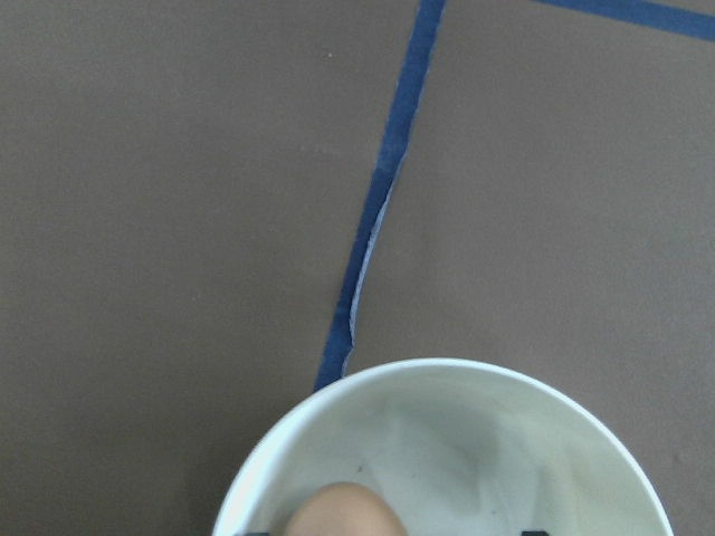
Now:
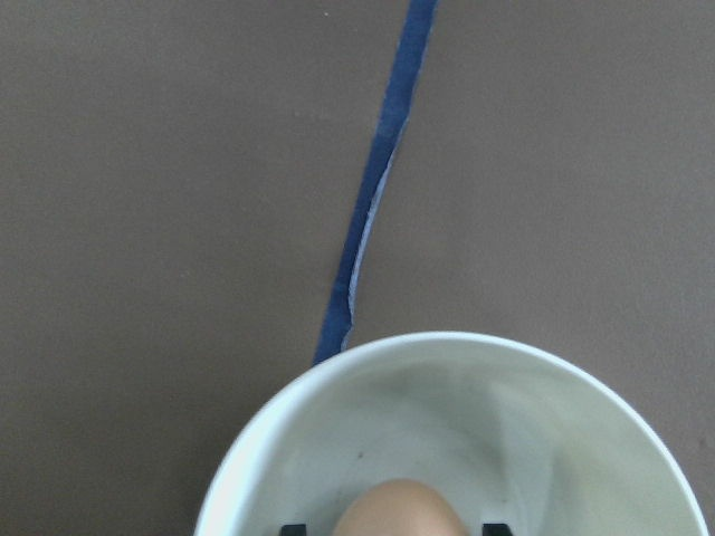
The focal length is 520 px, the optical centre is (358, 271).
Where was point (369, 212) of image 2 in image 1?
[369, 241]
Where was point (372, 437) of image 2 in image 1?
[371, 452]
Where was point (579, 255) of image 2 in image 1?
[563, 283]
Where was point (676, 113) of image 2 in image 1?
[653, 152]
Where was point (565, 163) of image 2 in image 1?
[551, 198]
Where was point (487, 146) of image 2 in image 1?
[479, 181]
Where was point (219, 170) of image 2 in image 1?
[229, 200]
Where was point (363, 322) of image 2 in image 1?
[363, 344]
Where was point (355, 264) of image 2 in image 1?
[356, 289]
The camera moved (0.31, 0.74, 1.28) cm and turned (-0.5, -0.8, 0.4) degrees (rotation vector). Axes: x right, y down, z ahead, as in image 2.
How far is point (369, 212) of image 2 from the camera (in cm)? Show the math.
In image 1: (369, 241)
Lens distortion: small
Without the rotation = (369, 241) rotated by (0.5, 0.8, -0.4) degrees = (376, 236)
Parallax in y = 236 − 212 = 24 px
Pixels from centre = 236 − 271 = -35 px
Depth = (focal length × move down − pixels from centre × move ahead) ÷ parallax = (520 × 0.74 − (-35) × 1.28) ÷ 24 = (384.8 − (-44.8)) ÷ 24 = 429.6 ÷ 24 = 17.9 cm
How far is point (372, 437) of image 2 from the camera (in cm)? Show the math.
In image 1: (371, 452)
Lens distortion: small
Without the rotation = (371, 452) rotated by (0.5, 0.8, -0.4) degrees = (379, 447)
Parallax in y = 447 − 437 = 10 px
Pixels from centre = 447 − 271 = 176 px
Depth = (focal length × move down − pixels from centre × move ahead) ÷ parallax = (520 × 0.74 − 176 × 1.28) ÷ 10 = (384.8 − 225.28) ÷ 10 = 159.52 ÷ 10 = 16.0 cm
